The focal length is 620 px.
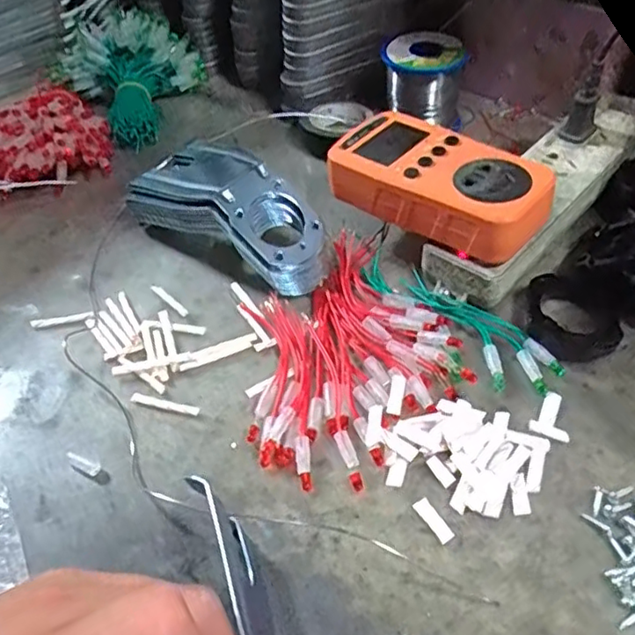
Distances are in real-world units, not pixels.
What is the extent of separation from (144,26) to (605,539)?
1.538 feet

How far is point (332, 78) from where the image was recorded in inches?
19.20

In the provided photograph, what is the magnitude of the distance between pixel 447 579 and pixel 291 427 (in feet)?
0.34

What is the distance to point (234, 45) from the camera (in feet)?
1.69

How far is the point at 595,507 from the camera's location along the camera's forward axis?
283mm

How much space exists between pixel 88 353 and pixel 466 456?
22.3 cm

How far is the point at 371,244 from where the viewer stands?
0.40m

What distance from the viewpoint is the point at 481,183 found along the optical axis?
0.34m

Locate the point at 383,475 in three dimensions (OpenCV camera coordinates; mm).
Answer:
(32, 77, 301)

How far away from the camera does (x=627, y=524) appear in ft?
0.90

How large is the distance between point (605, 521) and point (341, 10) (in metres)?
0.38

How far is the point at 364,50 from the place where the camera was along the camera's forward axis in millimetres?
482

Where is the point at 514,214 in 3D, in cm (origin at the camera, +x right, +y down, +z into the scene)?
(10.4, -5.4, 32.5)

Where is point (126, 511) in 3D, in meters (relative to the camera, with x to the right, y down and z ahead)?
(-0.093, 0.094, 0.301)

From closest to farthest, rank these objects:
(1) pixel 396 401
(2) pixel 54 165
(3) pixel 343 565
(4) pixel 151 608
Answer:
1. (4) pixel 151 608
2. (3) pixel 343 565
3. (1) pixel 396 401
4. (2) pixel 54 165

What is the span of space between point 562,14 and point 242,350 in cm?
32.7

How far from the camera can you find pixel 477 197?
333 millimetres

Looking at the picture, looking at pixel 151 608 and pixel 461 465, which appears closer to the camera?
pixel 151 608

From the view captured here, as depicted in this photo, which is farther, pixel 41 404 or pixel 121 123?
pixel 121 123

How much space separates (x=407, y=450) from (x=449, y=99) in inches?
11.19

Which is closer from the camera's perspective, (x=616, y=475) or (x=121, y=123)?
(x=616, y=475)

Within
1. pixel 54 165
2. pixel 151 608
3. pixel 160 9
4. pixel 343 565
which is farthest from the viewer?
pixel 160 9

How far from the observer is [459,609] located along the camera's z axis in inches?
10.26
